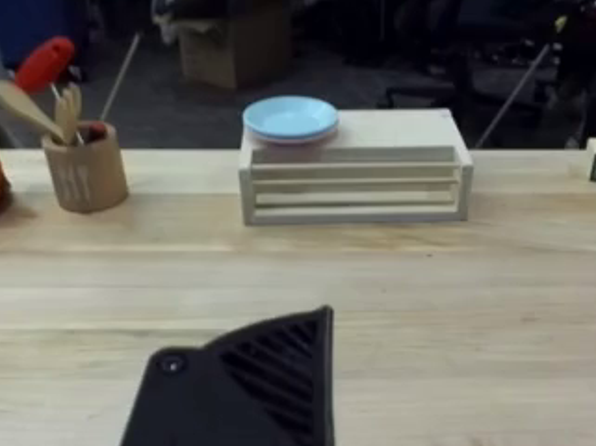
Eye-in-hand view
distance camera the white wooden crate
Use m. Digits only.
0.538
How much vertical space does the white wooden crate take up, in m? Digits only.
0.054
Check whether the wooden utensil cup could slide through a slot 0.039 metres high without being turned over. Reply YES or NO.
NO
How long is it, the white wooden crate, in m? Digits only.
0.182
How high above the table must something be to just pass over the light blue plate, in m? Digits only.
0.070
